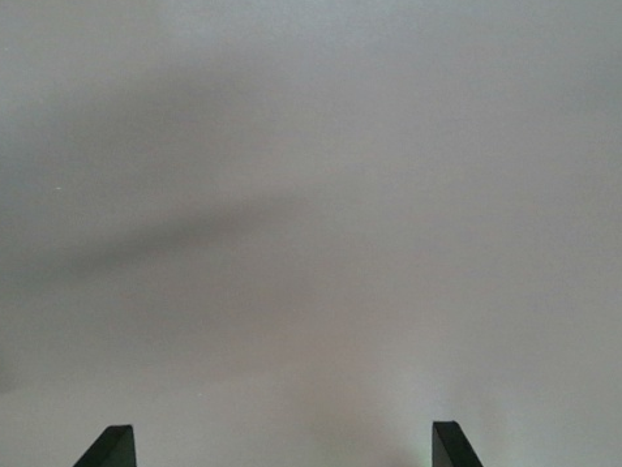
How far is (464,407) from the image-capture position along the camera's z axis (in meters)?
0.664

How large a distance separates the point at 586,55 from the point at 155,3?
41.1 centimetres

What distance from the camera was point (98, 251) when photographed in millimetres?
529

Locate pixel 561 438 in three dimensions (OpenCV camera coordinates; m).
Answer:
(0.359, 0.295, 0.705)

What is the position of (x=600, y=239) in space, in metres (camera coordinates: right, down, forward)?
(0.338, 0.007, 0.580)

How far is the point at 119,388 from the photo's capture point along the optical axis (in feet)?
1.964

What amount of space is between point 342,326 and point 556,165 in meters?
0.297

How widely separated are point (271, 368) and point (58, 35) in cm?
41.3

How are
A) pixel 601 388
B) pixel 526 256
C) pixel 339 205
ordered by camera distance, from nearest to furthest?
pixel 339 205 → pixel 526 256 → pixel 601 388

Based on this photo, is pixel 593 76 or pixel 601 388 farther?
pixel 601 388

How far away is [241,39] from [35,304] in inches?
14.02

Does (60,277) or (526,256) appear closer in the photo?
(60,277)

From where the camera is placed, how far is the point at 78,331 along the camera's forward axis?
0.564 meters

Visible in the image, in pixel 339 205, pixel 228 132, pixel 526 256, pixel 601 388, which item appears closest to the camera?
pixel 228 132

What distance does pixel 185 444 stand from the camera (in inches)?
25.26

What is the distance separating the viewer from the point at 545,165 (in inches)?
21.18

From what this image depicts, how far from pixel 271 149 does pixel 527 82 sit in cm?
26.3

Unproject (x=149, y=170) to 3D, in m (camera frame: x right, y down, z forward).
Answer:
(-0.159, -0.062, 0.502)

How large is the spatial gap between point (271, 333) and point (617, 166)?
428 mm

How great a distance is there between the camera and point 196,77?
47.2 centimetres

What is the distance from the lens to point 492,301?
60.1 centimetres

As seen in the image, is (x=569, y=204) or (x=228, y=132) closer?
(x=228, y=132)

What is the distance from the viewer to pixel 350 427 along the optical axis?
2.162 feet
